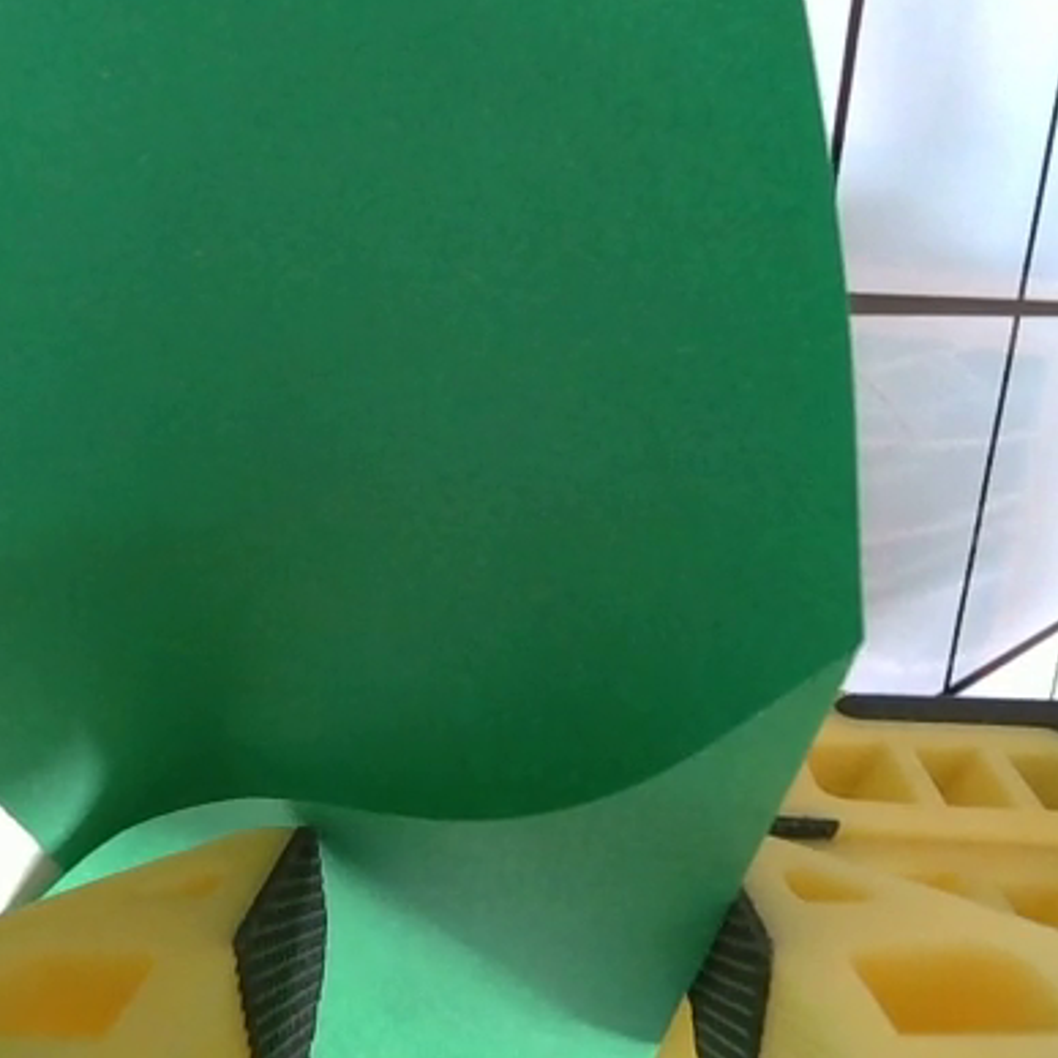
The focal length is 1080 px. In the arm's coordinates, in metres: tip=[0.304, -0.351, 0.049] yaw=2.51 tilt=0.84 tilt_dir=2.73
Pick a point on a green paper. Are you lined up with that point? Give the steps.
Green paper: at (233, 295)
Where the gripper would land, going straight down: (507, 879)
Gap right in the image ≈ -0.008 m
Gap up in the image ≈ 0.049 m
Image right, in the arm's axes = (cos(yaw), sin(yaw)) = (cos(2.51), sin(2.51)) = (-0.807, 0.590)
Image up, in the arm's axes = (-sin(yaw), cos(yaw)) = (-0.590, -0.807)
Move = gap right × image right + gap up × image up = -0.008 × (-0.807, 0.590) + 0.049 × (-0.590, -0.807) = (-0.022, -0.044) m
New position = tip + move = (0.304, -0.351) + (-0.022, -0.044) = (0.282, -0.395) m
Distance to move = √((-0.022)² + (-0.044)²) = 0.049 m
Lined up (within 0.02 m)? 0.049 ≥ 0.02, so no
